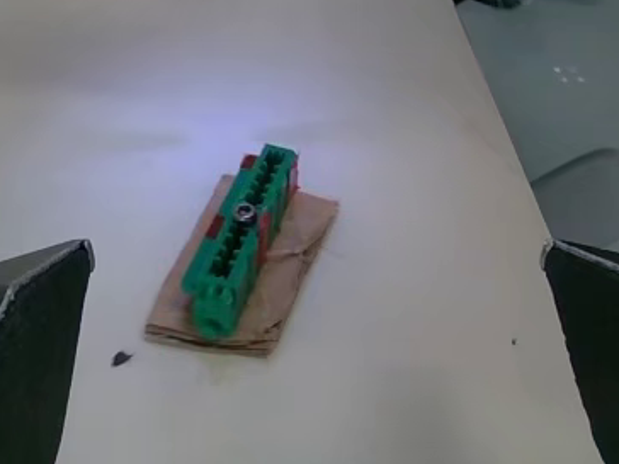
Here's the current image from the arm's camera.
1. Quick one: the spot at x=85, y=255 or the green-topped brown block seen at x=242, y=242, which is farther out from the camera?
the green-topped brown block seen at x=242, y=242
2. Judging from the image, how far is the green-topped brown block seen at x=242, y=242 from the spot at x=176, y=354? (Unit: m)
0.026 m
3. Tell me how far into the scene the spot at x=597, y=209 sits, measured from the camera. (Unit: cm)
33.8 cm
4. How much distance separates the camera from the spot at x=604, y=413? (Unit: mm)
87 mm
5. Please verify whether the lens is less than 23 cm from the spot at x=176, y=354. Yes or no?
yes
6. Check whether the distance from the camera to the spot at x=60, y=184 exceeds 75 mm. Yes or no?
yes
